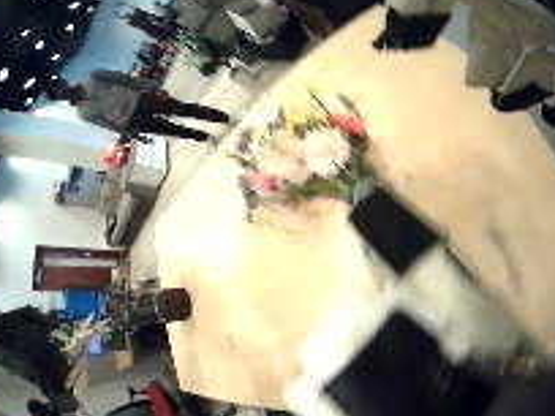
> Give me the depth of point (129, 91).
1.265m.
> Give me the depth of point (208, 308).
0.543m.
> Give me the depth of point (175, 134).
1.825m.
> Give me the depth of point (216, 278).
0.542m.
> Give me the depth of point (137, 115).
1.433m.
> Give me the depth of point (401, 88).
0.327m.
